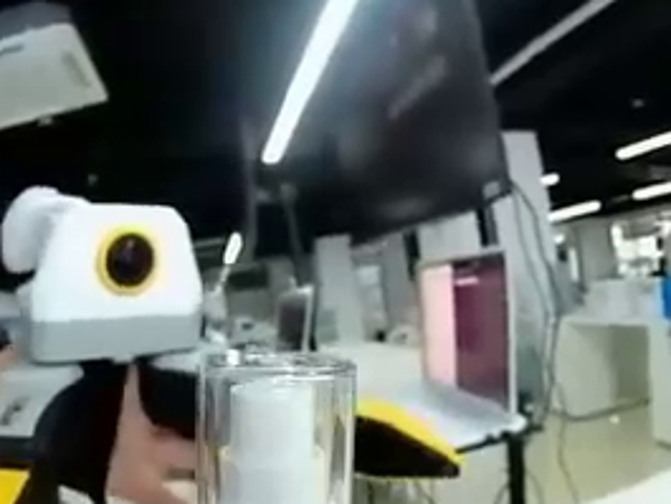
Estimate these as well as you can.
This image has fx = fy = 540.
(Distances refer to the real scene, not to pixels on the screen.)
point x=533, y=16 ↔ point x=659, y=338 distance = 2.2 m
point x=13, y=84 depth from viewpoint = 2.4 m
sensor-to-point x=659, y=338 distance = 2.6 m
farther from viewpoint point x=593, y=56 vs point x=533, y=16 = Point x=593, y=56
